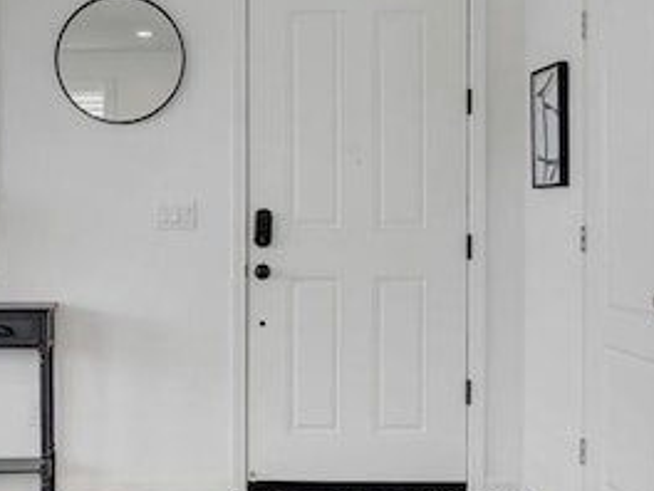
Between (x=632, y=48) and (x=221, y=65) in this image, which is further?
(x=221, y=65)

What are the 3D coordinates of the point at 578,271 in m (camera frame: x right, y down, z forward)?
(0.86, 0.09, 3.77)

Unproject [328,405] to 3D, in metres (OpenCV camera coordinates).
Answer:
(0.00, 0.65, 4.29)

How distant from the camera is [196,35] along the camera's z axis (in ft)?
13.7

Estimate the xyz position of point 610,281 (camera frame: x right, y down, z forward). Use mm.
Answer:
(898, 114, 3511)

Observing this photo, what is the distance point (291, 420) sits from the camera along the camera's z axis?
429 centimetres

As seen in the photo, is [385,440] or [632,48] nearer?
[632,48]

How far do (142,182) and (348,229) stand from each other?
0.86 metres

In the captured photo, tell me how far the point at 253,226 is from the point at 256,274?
19cm

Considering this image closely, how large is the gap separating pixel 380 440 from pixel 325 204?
99 centimetres

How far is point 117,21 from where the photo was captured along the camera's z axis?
4.12 m

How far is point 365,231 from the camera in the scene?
4.30 meters

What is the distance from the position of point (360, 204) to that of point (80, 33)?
134cm

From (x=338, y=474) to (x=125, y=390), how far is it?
0.94 m

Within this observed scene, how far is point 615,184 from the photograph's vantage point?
347 cm

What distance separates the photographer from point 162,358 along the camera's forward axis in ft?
13.8

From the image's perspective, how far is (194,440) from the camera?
167 inches

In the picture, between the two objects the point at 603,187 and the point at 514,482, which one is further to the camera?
the point at 514,482

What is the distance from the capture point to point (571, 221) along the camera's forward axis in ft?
12.6

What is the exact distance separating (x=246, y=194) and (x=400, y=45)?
34.3 inches

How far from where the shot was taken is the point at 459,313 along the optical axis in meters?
4.36
